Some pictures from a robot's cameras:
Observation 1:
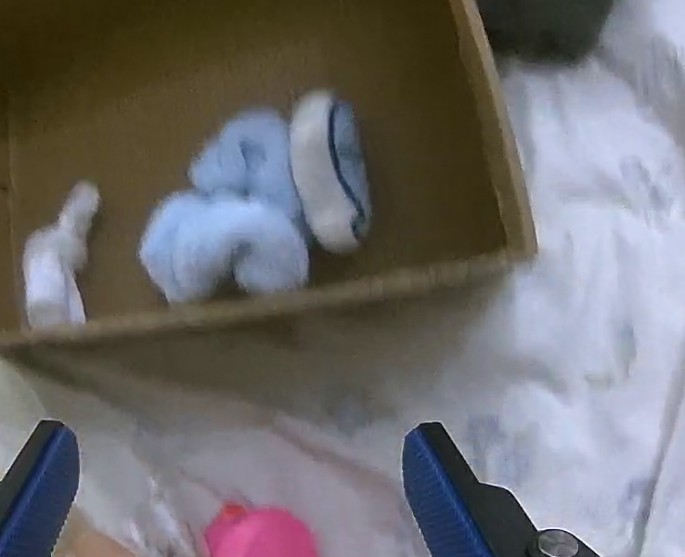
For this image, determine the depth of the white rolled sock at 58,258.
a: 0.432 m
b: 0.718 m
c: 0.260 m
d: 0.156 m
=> c
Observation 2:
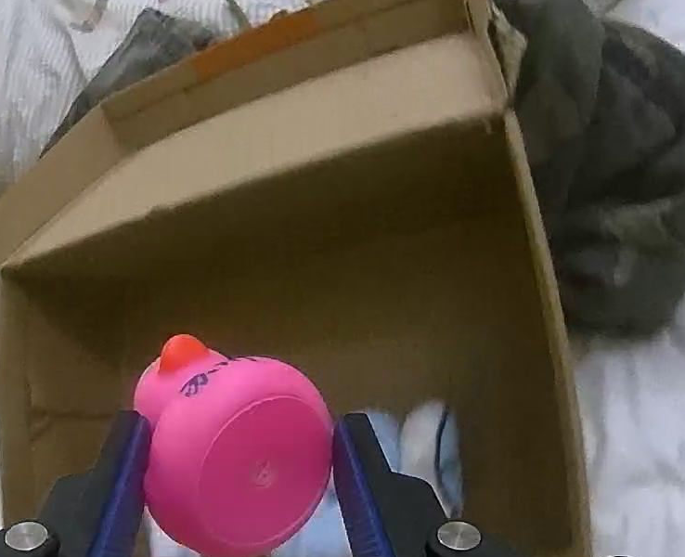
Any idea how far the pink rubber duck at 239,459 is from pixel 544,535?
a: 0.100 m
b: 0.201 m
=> b
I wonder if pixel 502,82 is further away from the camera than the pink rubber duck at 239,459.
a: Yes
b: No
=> a
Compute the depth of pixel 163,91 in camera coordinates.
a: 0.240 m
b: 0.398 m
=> b
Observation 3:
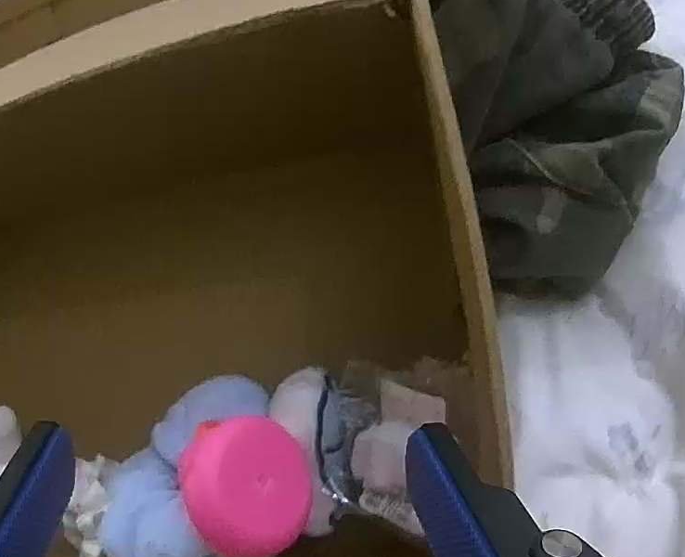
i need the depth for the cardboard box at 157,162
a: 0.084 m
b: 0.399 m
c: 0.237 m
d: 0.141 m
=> c
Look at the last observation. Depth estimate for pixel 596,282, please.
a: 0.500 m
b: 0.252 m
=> b
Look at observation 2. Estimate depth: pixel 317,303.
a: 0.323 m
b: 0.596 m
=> a
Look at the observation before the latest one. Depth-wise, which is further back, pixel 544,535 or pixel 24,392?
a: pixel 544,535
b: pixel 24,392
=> b
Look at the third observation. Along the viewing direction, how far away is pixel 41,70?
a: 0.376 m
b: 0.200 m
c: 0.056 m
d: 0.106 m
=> b
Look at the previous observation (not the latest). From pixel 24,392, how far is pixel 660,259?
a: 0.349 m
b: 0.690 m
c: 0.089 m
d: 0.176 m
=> a
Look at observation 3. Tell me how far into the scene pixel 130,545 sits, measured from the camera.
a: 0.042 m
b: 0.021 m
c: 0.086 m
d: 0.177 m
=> d
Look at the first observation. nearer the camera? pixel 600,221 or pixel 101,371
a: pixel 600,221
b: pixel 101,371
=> a
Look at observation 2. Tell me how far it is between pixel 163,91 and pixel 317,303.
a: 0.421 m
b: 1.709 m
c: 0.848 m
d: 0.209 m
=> d
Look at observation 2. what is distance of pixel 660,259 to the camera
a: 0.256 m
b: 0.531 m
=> a
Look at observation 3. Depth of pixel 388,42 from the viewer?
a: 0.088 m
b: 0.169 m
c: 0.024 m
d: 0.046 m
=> b
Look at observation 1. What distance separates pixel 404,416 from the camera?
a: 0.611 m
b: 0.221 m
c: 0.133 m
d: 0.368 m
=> b
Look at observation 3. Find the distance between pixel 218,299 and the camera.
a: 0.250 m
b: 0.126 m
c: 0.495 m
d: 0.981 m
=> a
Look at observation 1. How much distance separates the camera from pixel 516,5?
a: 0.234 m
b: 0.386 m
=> a
